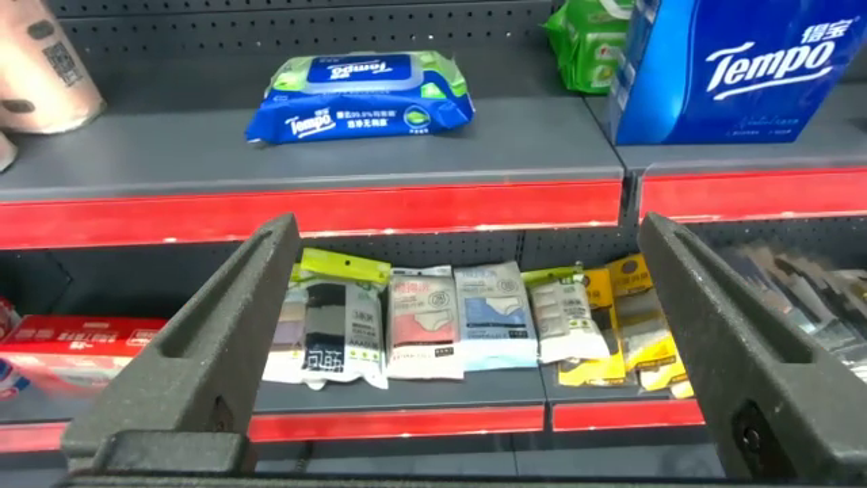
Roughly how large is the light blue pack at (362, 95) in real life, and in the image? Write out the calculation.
Physical size ≈ 18.1 cm
Endpoints: (263, 102), (466, 88)
Apparent size = √((466 - 263)² + (102 - 88)²) = 203 px
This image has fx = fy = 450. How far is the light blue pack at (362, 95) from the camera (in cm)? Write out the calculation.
Distance = focal length · physical size / apparent size = 450 · 18.1 / 203 = 40.1 cm
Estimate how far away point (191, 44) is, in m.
0.573
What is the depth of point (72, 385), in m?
0.685
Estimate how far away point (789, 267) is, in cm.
83.8
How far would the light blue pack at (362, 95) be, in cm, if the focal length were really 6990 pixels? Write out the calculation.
Distance = focal length · physical size / apparent size = 6990 · 18.1 / 203 = 623.2 cm
